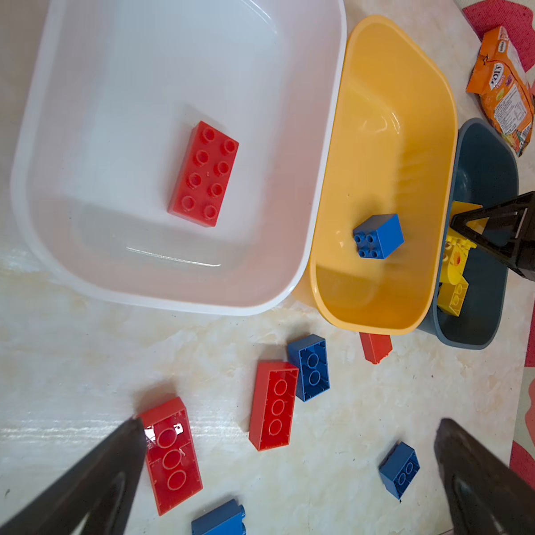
- If the arm swaps the places of the blue lego at x=377, y=235 and the red lego at x=211, y=154, which way does the red lego at x=211, y=154 travel in the image, left or right?
= right
- With respect to the red lego at x=211, y=154, does a leftward slide of the gripper in the camera image move it away from it or toward it?
= toward it
- A scan reads the image's pixels row by row starting from the top. Which does it reach first, the blue lego at x=377, y=235 or the small blue brick at x=398, y=471?
= the blue lego
- If the camera were level and pointing due south, would the small blue brick at x=398, y=471 be toward the west or east?
= west
- A rangefinder aimed at the small blue brick at x=398, y=471 accidentally measured the red lego at x=211, y=154 instead. Is the resulting reading for the small blue brick at x=398, y=471 too low or too high?
= too low
